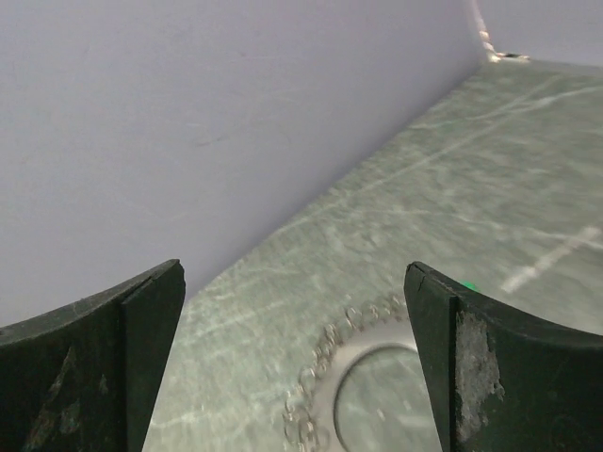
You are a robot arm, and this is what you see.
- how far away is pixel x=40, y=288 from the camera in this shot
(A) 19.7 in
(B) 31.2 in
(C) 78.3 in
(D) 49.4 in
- A
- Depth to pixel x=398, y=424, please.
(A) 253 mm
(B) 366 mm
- A
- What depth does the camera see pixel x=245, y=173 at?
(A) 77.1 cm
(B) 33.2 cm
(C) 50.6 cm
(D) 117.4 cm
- C
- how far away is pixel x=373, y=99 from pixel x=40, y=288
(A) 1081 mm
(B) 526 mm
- B
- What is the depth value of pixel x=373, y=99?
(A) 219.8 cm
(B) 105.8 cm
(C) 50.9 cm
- C
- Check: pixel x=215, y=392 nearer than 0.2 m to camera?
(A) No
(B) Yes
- A
